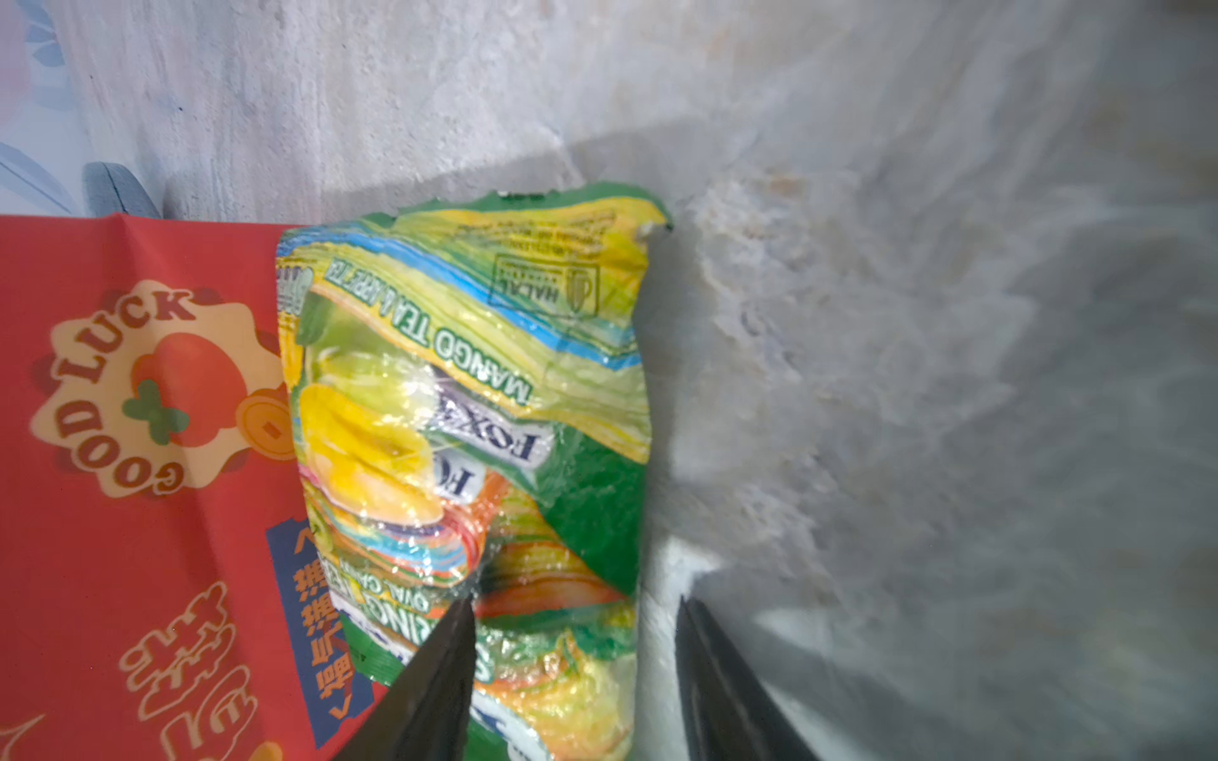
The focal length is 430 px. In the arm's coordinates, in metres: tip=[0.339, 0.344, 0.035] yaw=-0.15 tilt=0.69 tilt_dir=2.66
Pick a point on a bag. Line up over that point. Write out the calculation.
Bag: at (463, 368)
Where the gripper would land: (572, 624)
Offset right in the picture: about -0.019 m
Offset up in the picture: about 0.054 m
Picture right, in the arm's axes = (cos(yaw), sin(yaw)) = (cos(-0.15), sin(-0.15)) = (0.989, -0.149)
Picture up, in the arm's axes = (-sin(yaw), cos(yaw)) = (0.149, 0.989)
Move = offset right * picture right + offset up * picture up = -0.019 * (0.989, -0.149) + 0.054 * (0.149, 0.989) = (-0.011, 0.056) m
Goal = tip + move = (0.339, 0.344) + (-0.011, 0.056) = (0.328, 0.400) m
Length of the move = sqrt((-0.011)^2 + 0.056^2) = 0.057 m
Lined up already (within 0.02 m)? 0.057 >= 0.02, so no
